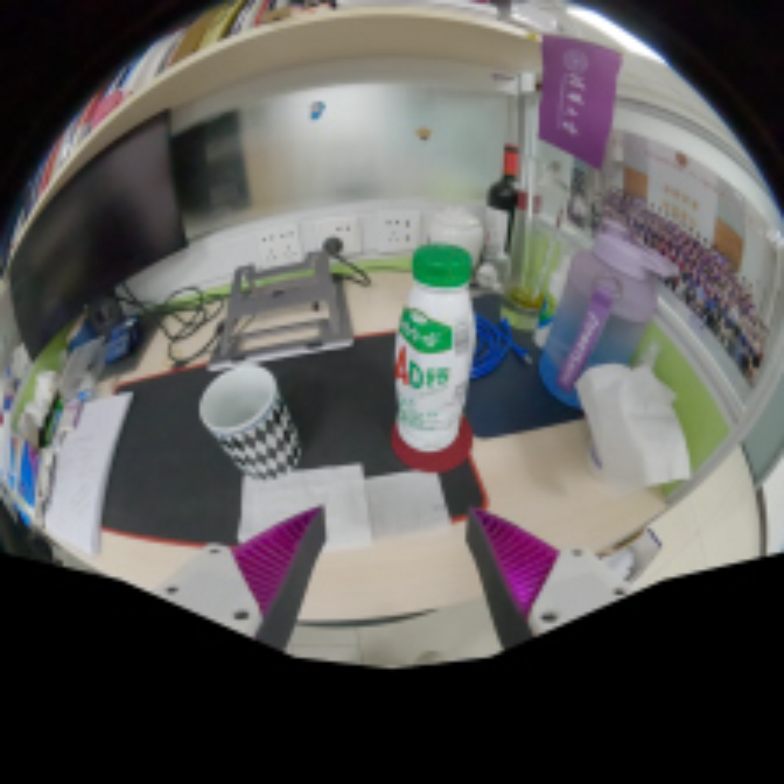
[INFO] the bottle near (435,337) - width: 58 millimeters
